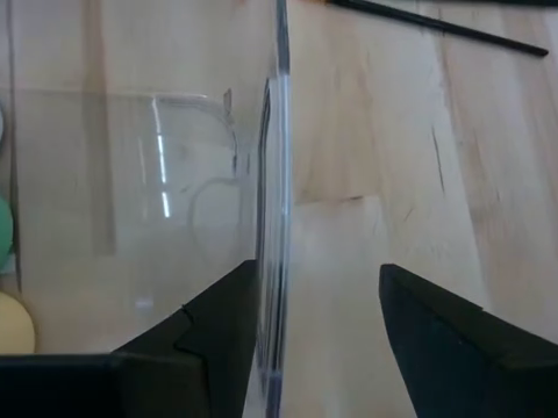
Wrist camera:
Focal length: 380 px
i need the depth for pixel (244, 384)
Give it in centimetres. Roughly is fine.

9 centimetres.

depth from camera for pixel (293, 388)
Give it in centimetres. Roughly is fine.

17 centimetres.

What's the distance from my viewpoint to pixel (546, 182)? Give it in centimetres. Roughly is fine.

20 centimetres.

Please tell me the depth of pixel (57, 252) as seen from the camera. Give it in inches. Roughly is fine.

7 inches.

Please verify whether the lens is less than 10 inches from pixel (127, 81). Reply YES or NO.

YES.

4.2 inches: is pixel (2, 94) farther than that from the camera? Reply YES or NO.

YES.

